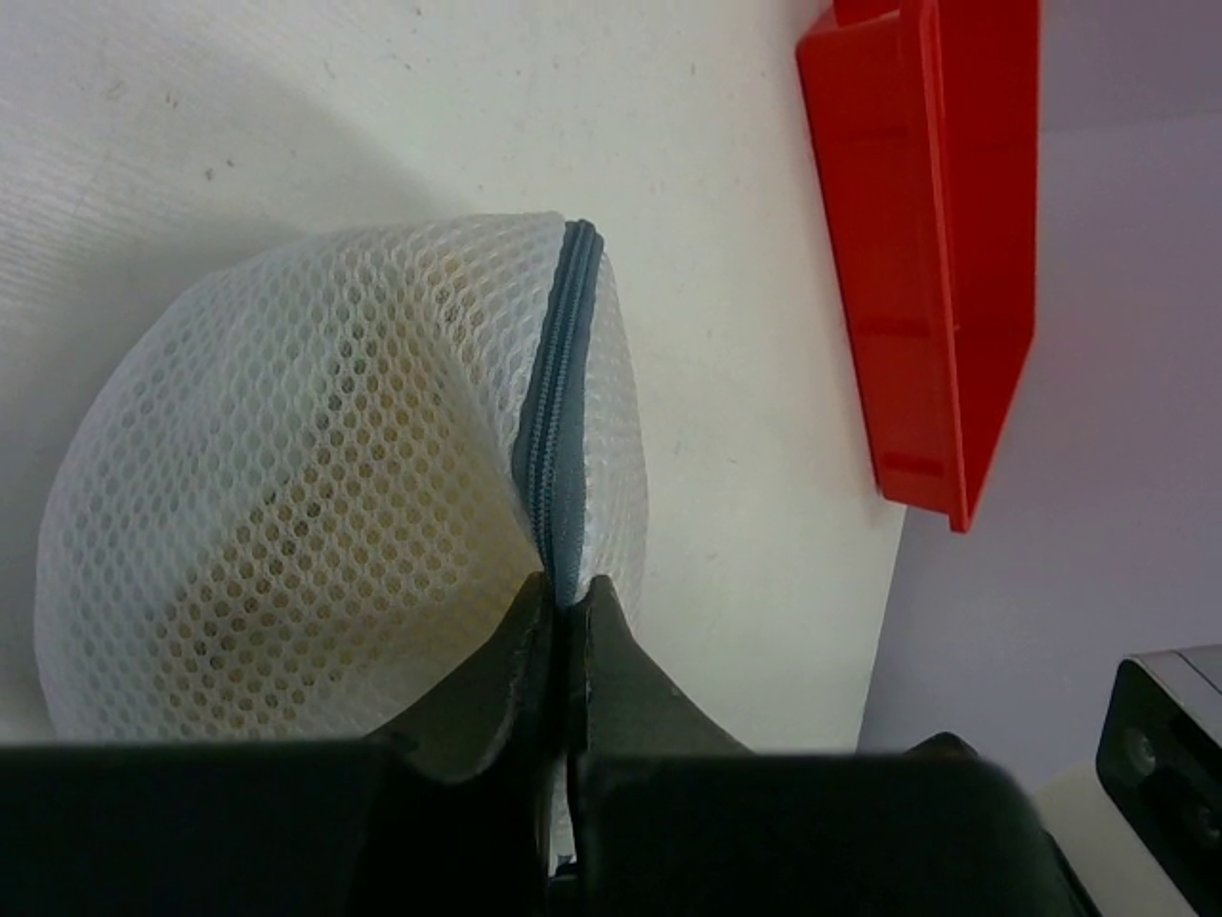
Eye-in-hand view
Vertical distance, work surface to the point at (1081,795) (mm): 205
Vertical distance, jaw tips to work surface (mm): 119
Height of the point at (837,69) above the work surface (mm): 27
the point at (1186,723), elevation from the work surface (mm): 220
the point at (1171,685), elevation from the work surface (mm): 217
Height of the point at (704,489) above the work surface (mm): 0
